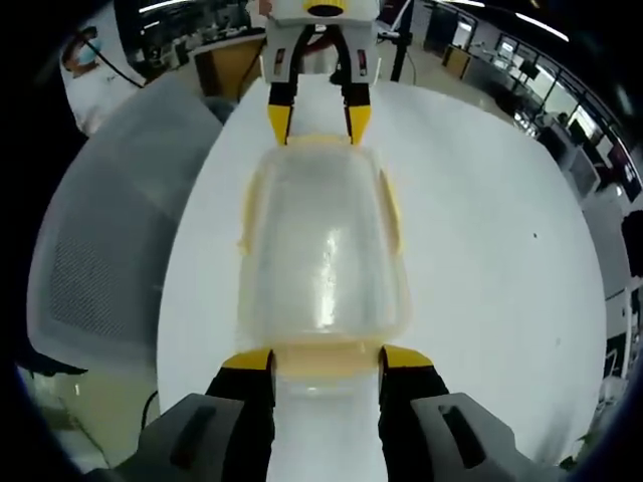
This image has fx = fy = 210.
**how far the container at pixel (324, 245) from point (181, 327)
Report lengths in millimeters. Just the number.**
182

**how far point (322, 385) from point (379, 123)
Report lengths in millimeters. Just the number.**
409

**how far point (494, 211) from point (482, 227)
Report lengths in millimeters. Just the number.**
59

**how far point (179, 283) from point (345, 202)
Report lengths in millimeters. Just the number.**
209

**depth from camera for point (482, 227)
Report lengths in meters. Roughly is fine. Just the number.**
0.25

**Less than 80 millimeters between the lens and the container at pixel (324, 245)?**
no

